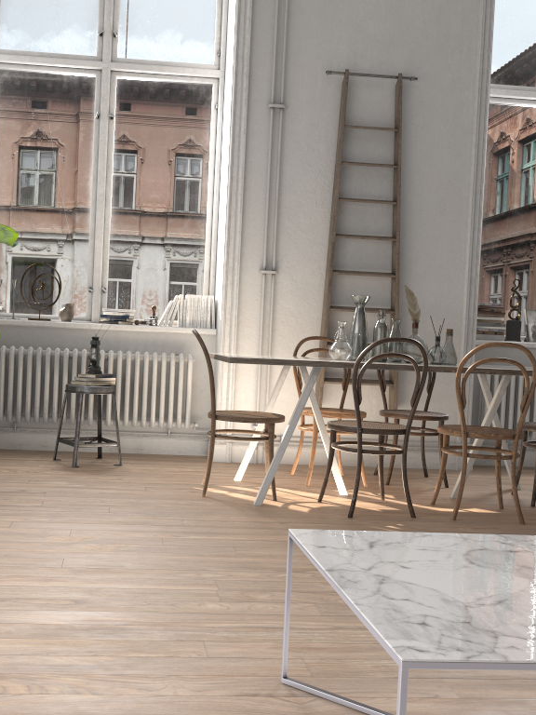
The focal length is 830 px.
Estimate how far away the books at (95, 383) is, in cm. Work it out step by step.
Opposite edges: (69, 383), (115, 383)
True size ≈ 30.9 cm
Apparent size = 115 - 69 = 46 px
Depth = focal length · true size / apparent size = 830 · 30.9 / 46 = 557.5 cm
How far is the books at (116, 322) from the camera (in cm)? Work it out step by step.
Opposite edges: (99, 322), (133, 322)
True size ≈ 25.7 cm
Apparent size = 133 - 99 = 34 px
Depth = focal length · true size / apparent size = 830 · 25.7 / 34 = 627.4 cm
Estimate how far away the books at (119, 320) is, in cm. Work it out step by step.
Opposite edges: (101, 320), (133, 320)
True size ≈ 24.1 cm
Apparent size = 133 - 101 = 32 px
Depth = focal length · true size / apparent size = 830 · 24.1 / 32 = 625.1 cm
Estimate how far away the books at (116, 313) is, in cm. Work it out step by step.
Opposite edges: (101, 313), (134, 313)
True size ≈ 24.5 cm
Apparent size = 134 - 101 = 33 px
Depth = focal length · true size / apparent size = 830 · 24.5 / 33 = 616.2 cm
